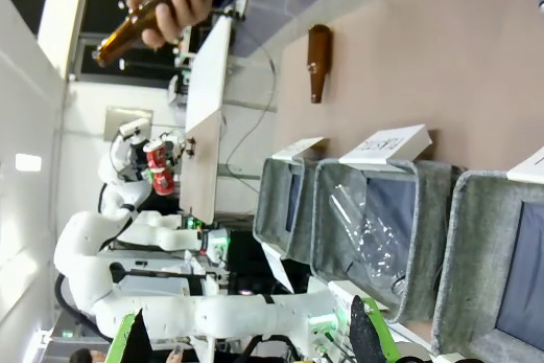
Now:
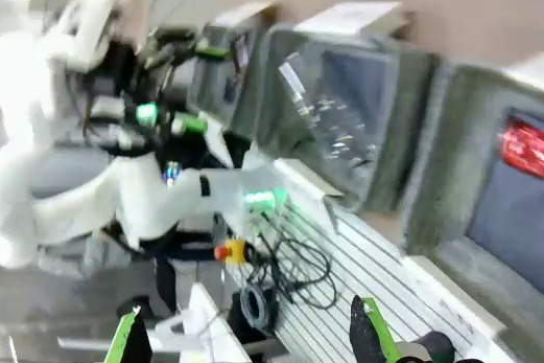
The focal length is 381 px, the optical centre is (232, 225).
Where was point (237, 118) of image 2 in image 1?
[295, 246]
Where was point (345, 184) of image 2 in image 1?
[390, 299]
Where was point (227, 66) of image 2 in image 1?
[286, 199]
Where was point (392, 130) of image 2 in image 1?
[420, 244]
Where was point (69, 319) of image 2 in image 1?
out of view
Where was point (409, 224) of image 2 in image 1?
[439, 325]
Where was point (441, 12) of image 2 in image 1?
[457, 127]
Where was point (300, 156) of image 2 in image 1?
[351, 277]
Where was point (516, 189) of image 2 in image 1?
[535, 277]
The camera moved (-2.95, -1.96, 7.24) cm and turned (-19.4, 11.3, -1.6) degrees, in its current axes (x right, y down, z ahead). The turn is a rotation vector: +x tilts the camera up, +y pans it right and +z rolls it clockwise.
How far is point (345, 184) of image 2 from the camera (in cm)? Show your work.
Same point in image 1: (390, 299)
Lens distortion: too large to triangulate
Depth by eye ~ 55.9 cm
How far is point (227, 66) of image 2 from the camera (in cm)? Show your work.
Same point in image 1: (286, 199)
Lens distortion: too large to triangulate
Depth by eye ~ 88.8 cm
